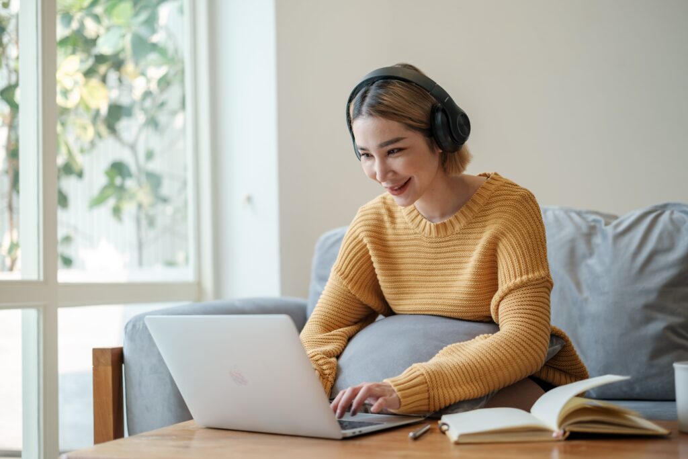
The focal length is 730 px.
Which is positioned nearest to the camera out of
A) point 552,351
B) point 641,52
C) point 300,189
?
point 552,351

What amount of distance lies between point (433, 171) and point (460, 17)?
1.29 metres

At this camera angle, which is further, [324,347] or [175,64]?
[175,64]

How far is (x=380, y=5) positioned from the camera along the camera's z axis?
2604mm

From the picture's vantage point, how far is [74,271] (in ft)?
7.54

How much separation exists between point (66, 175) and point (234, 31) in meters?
0.93

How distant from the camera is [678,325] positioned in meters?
1.63

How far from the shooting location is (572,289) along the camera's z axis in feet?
5.74

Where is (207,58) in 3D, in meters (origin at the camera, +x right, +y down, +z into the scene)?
(-0.53, -0.66, 2.85)

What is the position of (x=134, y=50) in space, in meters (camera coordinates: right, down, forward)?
(-0.74, -0.63, 2.59)

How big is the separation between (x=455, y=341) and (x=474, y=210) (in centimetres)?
25

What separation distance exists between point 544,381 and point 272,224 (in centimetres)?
150

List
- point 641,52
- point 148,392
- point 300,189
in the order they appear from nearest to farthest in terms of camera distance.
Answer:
point 148,392 → point 641,52 → point 300,189

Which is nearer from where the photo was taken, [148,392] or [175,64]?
[148,392]

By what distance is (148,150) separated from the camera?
269cm

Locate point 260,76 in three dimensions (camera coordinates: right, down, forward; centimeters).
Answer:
(-31, -57, 274)

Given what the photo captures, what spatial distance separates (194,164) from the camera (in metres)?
2.86

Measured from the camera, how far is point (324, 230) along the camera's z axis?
8.68 feet

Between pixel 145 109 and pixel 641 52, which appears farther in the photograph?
pixel 145 109

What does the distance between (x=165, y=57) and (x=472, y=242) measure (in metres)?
1.80

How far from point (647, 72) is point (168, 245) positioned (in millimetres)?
1759

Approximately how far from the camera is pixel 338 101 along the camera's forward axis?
8.70ft

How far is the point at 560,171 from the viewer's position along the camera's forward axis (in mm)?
2338
